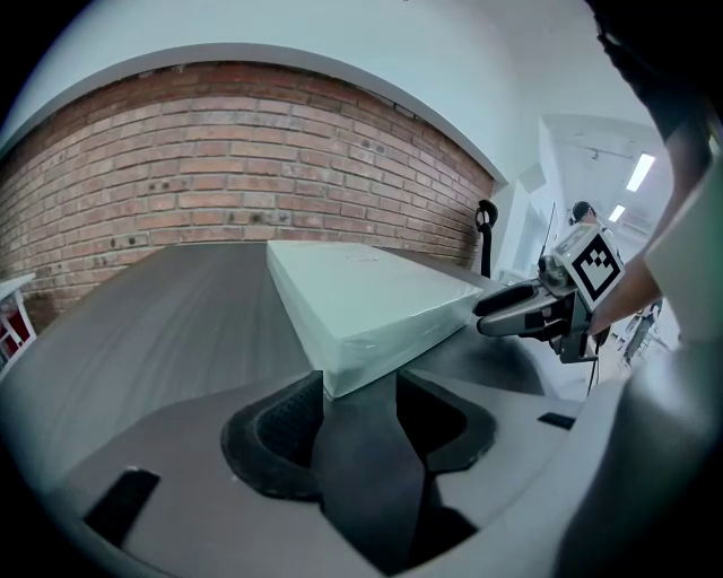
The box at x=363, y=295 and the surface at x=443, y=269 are 56.2 centimetres apart.
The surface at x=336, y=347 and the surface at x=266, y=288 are 21.5 centimetres apart.
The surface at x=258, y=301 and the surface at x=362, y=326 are 18.3 centimetres apart.
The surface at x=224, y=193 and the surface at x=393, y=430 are 73.0 centimetres apart.
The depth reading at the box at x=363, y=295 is 13.1 centimetres.
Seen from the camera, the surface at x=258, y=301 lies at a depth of 21.6 centimetres.
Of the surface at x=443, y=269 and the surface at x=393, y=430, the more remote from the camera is the surface at x=443, y=269.
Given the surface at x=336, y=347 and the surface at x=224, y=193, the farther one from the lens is the surface at x=224, y=193.
